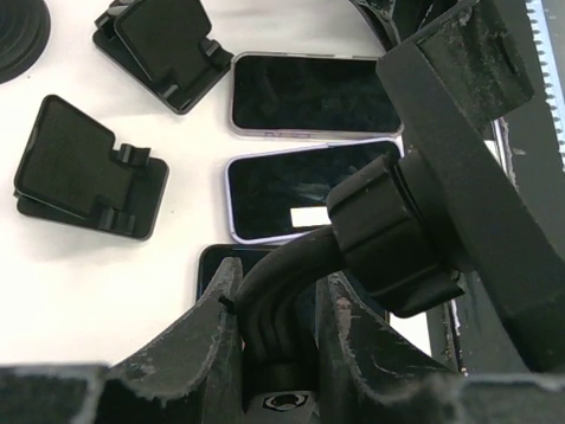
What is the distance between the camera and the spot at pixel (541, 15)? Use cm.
About 46.6 centimeters.
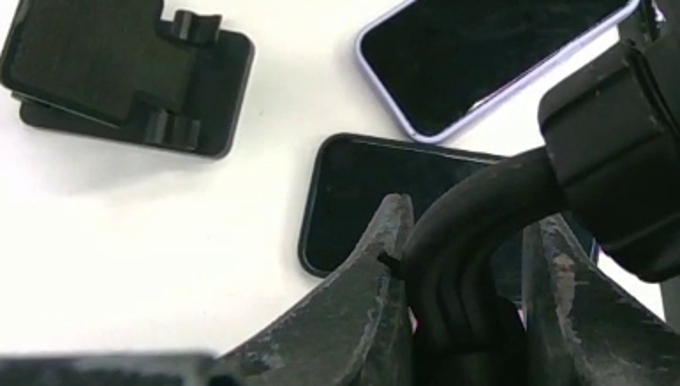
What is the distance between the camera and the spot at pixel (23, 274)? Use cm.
About 43.5 centimeters.
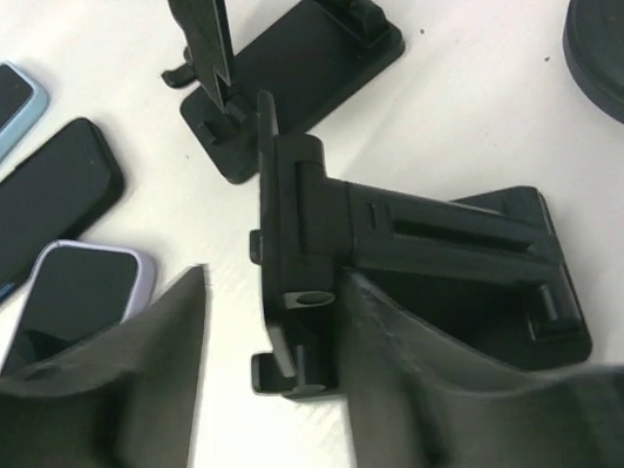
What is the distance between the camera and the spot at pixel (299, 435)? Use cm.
About 20.2 centimeters.
